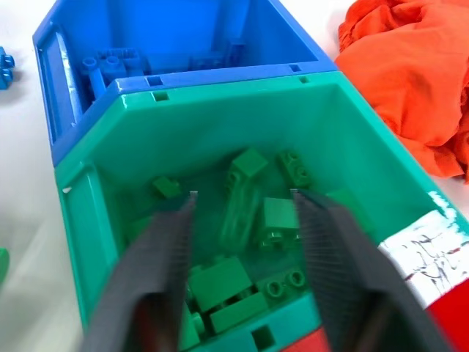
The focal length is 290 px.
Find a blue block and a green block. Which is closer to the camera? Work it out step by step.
Blue block: pixel (231, 28), depth ≈ 24.9 cm
Green block: pixel (218, 282), depth ≈ 15.3 cm
Depths: 15.3 < 24.9
Closer to the camera: green block
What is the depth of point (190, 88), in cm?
14.1
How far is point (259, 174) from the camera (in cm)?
18.8
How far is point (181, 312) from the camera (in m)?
0.072
